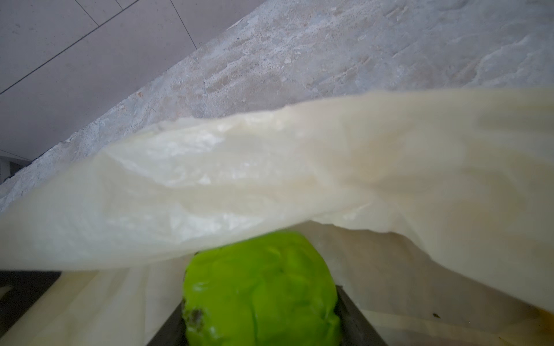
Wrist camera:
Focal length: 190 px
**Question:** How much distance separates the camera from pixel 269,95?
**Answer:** 23.0 centimetres.

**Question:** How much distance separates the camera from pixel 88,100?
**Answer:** 30.4 centimetres.

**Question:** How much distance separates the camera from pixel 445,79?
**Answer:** 19.3 centimetres.

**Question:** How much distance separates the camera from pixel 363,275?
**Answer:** 15.7 centimetres.

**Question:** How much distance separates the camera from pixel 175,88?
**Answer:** 26.6 centimetres.

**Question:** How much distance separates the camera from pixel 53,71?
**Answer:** 27.6 centimetres.

